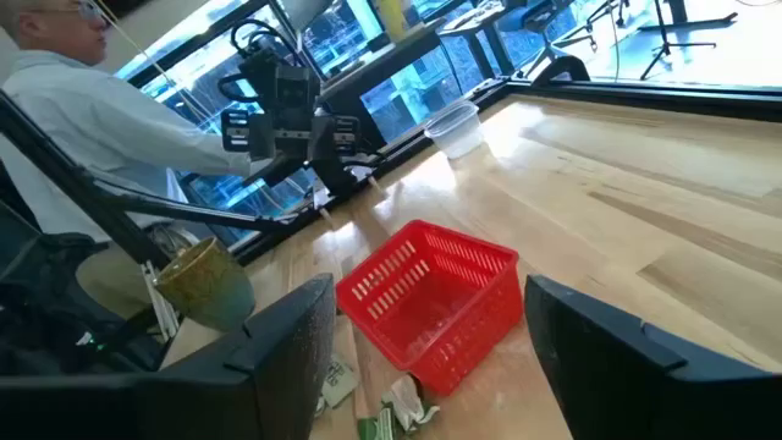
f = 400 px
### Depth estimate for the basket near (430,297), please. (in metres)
0.375 metres

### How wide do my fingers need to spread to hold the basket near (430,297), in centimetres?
11.2 centimetres

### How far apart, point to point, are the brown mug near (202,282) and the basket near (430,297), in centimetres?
31.8 centimetres

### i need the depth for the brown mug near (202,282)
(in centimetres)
51.4 centimetres

